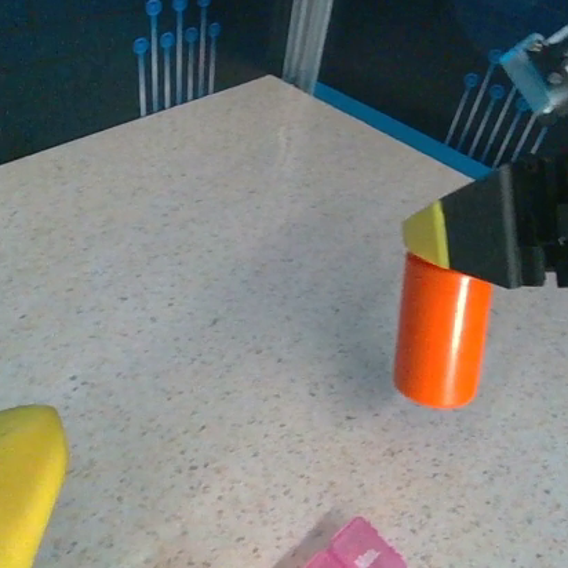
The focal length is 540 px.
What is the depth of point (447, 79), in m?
0.707
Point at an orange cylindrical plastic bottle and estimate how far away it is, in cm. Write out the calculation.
Location: (447, 303)
Opposite edges: (399, 327), (484, 338)
Apparent span = sqrt((484 - 399)^2 + (338 - 327)^2) = 86 px
Real span: about 4.8 cm
Depth = focal length * real span / apparent span = 540 * 4.8 / 86 = 30.1 cm
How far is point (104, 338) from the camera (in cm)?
39.3
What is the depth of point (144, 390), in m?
0.367
